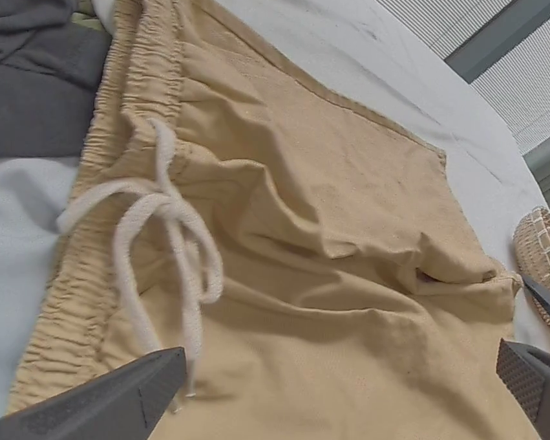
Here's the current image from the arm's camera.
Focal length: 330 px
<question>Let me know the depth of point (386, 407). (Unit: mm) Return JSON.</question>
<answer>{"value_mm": 218}</answer>
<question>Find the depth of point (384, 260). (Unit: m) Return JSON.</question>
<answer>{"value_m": 0.218}</answer>
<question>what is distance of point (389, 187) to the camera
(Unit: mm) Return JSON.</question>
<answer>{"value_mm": 342}</answer>
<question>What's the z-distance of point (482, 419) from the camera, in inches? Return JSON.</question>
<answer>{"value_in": 9.8}</answer>
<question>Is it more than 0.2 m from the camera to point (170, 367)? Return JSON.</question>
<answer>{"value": false}</answer>
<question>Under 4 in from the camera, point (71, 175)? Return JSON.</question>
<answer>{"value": false}</answer>
